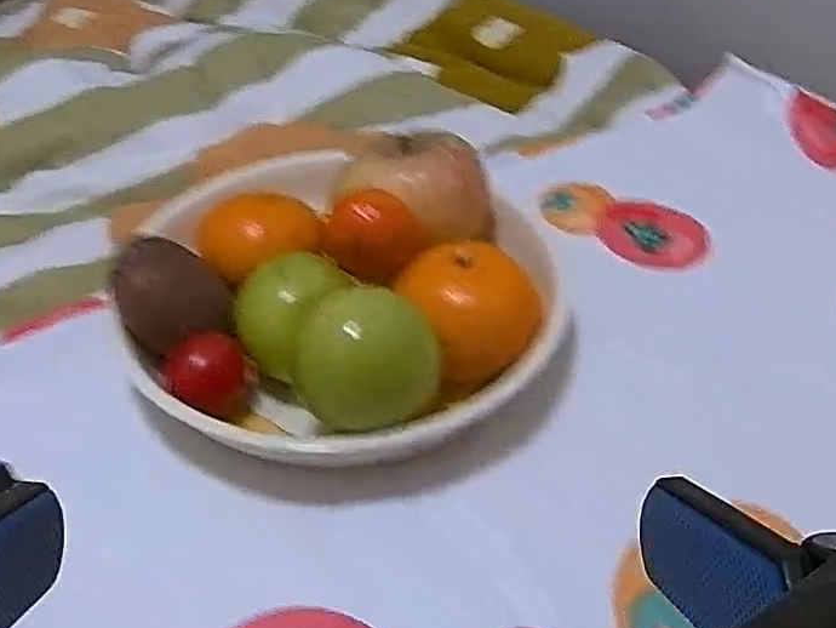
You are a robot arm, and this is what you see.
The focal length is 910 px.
Is the kiwi @ [171, 292] narrow enough to go between the gripper's fingers at their full opening of 6 cm? Return a boolean.
True

Imagine sliding the white fruit-print cloth @ [147, 523] to where the kiwi @ [171, 292] is: how far left/right, up/down and forward/back does it go, by the camera's axes? Use centimeters.
Right by 0.6 cm, up by 8.8 cm, forward by 2.8 cm

The large pale apple @ [425, 177] is fixed in place; which horizontal direction should the kiwi @ [171, 292] be shifted to reach it?
Right

